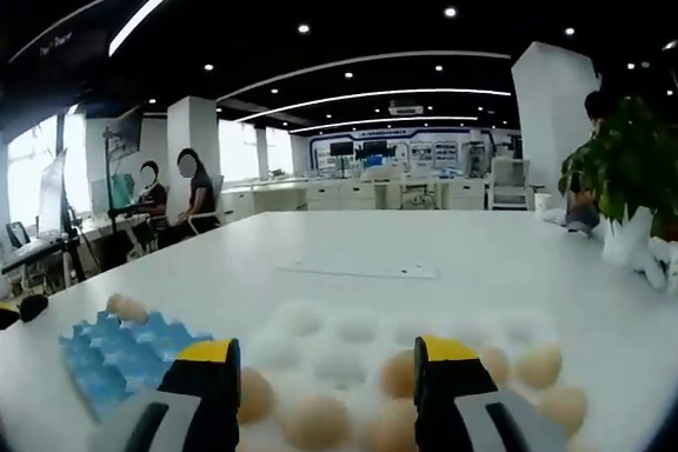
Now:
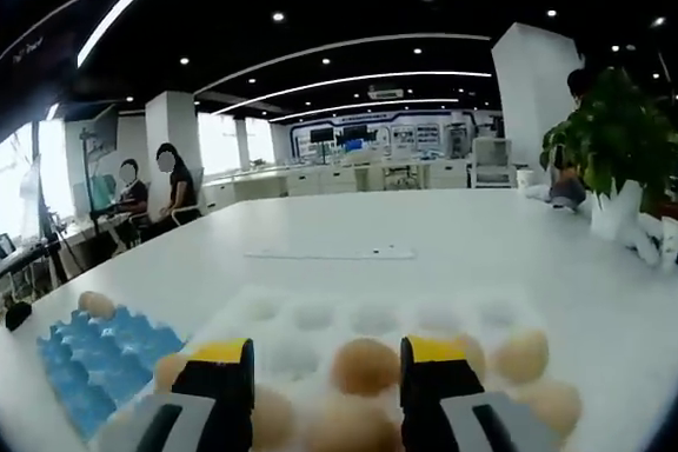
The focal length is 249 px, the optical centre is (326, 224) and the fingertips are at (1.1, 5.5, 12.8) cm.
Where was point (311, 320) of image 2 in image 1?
[347, 333]
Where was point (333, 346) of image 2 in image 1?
[369, 356]
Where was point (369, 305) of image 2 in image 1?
[397, 321]
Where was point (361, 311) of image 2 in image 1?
[391, 326]
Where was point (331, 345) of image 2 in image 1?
[367, 355]
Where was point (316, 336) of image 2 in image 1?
[350, 347]
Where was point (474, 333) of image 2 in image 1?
[498, 347]
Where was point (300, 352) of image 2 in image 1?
[339, 362]
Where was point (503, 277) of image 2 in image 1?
[520, 299]
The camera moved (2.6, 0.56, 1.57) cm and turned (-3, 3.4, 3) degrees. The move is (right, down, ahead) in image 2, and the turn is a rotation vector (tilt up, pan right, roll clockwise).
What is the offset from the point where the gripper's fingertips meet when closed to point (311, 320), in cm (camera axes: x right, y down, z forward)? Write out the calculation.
Match in image 1: (347, 333)
Lens distortion: too large to triangulate
Depth by eye ~ 20.1 cm
Right of the camera ~ -1.3 cm
Down from the camera ~ 8.2 cm
From the fingertips = (right, down, depth) - fingertips = (-1.3, 8.2, 20.1) - (1.1, 5.5, 12.8) = (-2.4, 2.7, 7.3) cm
Would closing now pinch that exact spot? no
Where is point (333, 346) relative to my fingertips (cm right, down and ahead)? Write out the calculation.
Match in image 1: (369, 356)
Lens distortion: too large to triangulate
Depth by eye ~ 16.6 cm
Right of the camera ~ 0.5 cm
Down from the camera ~ 8.9 cm
From the fingertips = (right, down, depth) - fingertips = (0.5, 8.9, 16.6) - (1.1, 5.5, 12.8) = (-0.6, 3.4, 3.8) cm
Would closing now pinch that exact spot? no
